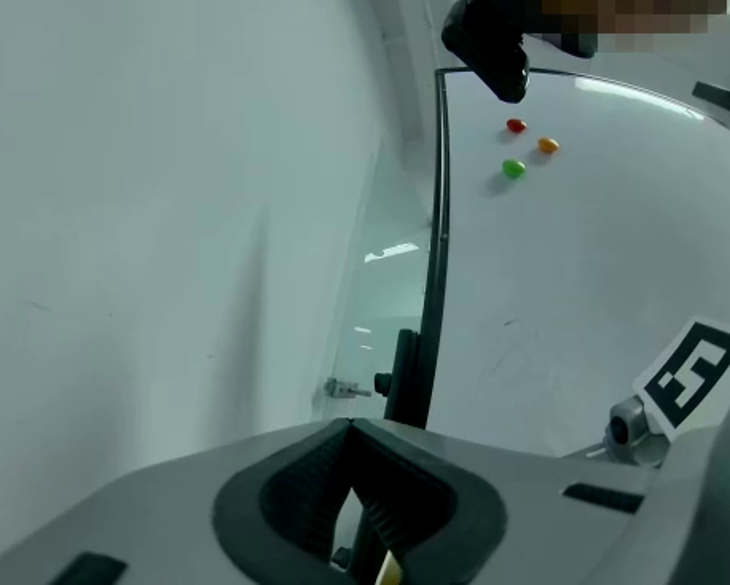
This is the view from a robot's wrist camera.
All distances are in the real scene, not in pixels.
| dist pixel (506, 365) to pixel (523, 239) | 5 in |
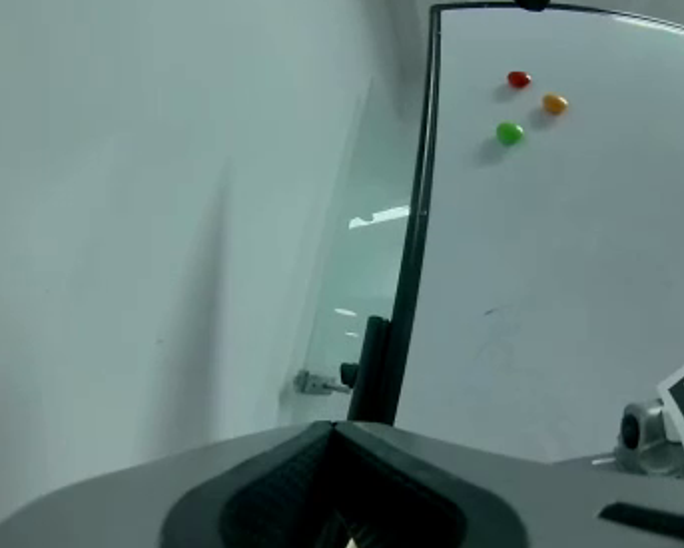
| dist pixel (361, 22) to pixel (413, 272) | 65 in |
